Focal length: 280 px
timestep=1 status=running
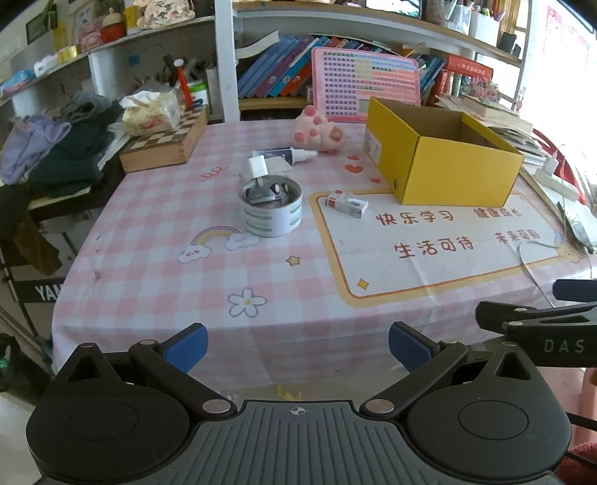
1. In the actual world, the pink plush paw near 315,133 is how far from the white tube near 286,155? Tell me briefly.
About 7.8 centimeters.
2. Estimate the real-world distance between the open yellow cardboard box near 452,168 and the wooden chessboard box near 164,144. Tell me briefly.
Around 51.1 centimeters, point to point.
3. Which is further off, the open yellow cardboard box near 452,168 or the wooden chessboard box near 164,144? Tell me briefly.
The wooden chessboard box is further.
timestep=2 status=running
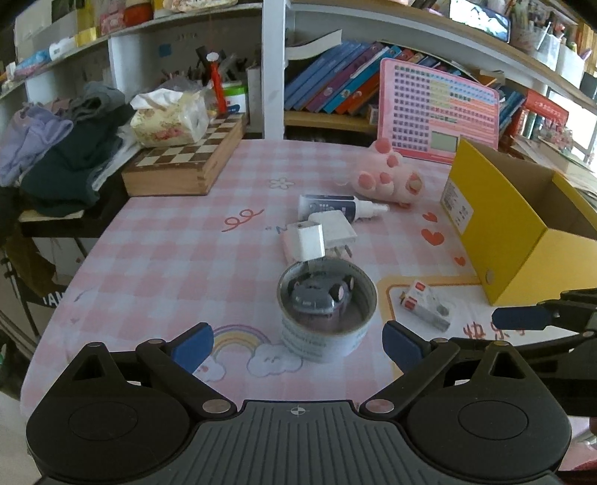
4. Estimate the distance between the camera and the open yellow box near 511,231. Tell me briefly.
Its depth is about 23.4 centimeters.
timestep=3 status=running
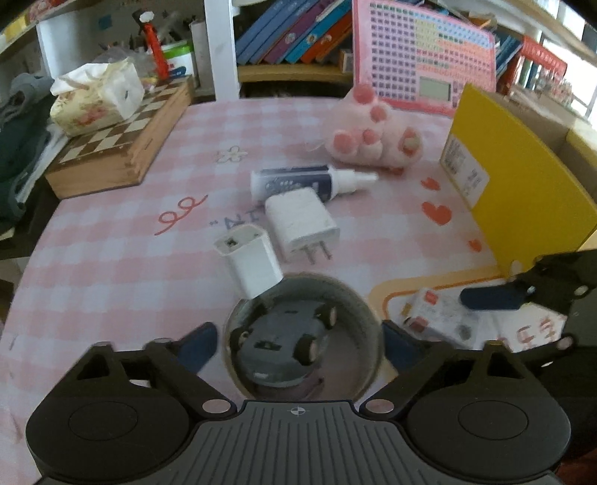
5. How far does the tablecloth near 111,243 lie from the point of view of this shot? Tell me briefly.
Approximately 22.4 centimeters.
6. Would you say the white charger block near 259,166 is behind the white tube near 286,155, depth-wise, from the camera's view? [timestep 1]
No.
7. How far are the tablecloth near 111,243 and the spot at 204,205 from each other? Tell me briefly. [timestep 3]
Approximately 10.1 centimeters.
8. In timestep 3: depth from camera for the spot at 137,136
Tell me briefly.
It's roughly 25.5 centimeters from the lens.
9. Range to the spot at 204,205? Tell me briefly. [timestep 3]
About 25.3 centimeters from the camera.
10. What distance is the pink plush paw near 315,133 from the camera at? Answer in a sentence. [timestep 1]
The camera is 48.4 centimeters from the pink plush paw near 315,133.
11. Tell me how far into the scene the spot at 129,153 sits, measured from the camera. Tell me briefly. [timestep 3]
It's 24.1 centimeters away.
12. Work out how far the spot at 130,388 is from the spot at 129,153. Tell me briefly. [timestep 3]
The distance is about 26.9 centimeters.
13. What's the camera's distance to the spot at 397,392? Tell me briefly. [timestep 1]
Roughly 6.5 centimeters from the viewpoint.
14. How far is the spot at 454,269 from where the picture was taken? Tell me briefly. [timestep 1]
About 32.2 centimeters.
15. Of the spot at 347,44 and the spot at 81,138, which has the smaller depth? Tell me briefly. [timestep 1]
The spot at 81,138 is the nearer one.
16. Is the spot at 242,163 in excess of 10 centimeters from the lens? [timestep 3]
Yes.
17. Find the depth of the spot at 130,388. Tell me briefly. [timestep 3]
Depth: 6.0 centimeters.
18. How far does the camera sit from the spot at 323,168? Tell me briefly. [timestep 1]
Approximately 47.9 centimeters.
